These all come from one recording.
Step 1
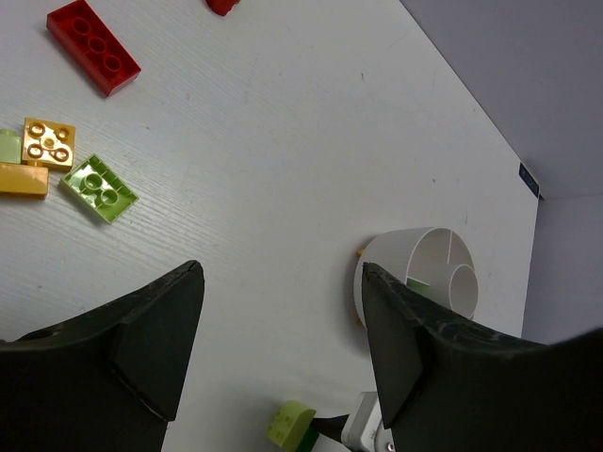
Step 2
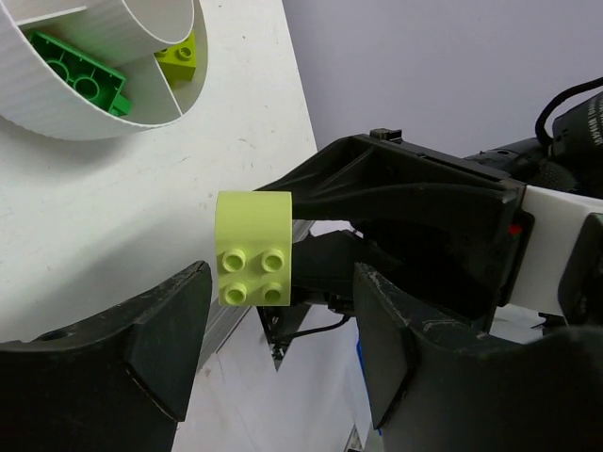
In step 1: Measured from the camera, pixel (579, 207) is 0.83 meters away.
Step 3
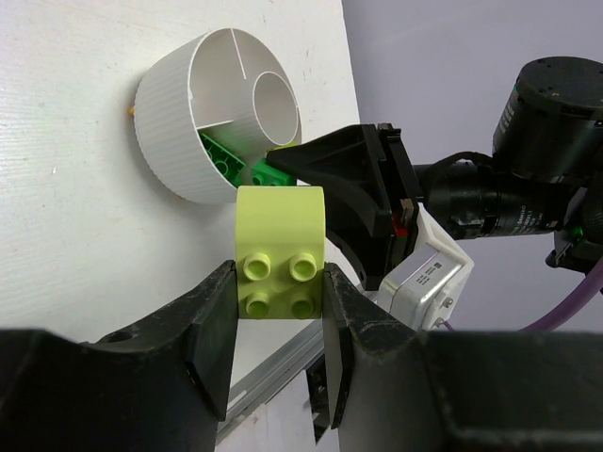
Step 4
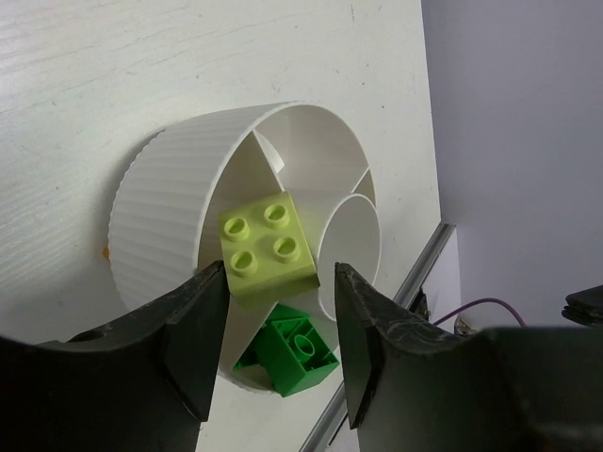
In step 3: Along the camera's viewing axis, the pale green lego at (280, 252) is 0.13 meters out.
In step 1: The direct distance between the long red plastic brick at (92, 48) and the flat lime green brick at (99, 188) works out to 0.11 meters.
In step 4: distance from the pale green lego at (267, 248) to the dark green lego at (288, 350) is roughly 0.06 meters
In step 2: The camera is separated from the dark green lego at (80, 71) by 0.21 meters.
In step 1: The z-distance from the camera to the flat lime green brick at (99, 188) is 0.29 meters.
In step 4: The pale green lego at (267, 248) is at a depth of 0.14 meters.
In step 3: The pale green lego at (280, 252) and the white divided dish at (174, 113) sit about 0.19 meters from each other.
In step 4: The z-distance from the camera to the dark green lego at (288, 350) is 0.17 meters.
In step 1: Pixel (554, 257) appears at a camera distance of 0.82 meters.
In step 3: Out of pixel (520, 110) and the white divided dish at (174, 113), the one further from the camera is the white divided dish at (174, 113).
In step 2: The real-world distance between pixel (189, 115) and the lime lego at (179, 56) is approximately 0.14 meters.
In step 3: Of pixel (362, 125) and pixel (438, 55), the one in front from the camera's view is pixel (362, 125).
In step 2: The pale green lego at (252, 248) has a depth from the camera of 0.15 meters.
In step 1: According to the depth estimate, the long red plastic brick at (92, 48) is 0.29 meters from the camera.
